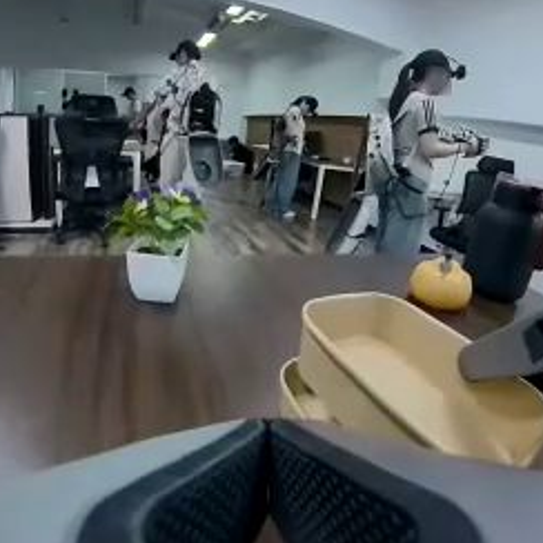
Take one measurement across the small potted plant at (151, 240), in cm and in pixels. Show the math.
True size ≈ 13.5 cm
Edges: (132, 289), (172, 188)
Apparent size = sqrt((172 - 132)^2 + (289 - 188)^2) = 109 px
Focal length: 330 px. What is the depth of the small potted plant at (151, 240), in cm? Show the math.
Distance from the camera = focal length * true size / apparent size = 330 * 13.5 / 109 = 40.9 cm
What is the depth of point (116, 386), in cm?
27.4
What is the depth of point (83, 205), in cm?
232.8
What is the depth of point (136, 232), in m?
0.394
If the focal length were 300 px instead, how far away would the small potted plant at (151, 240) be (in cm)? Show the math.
Distance from the camera = focal length * true size / apparent size = 300 * 13.5 / 109 = 37.2 cm
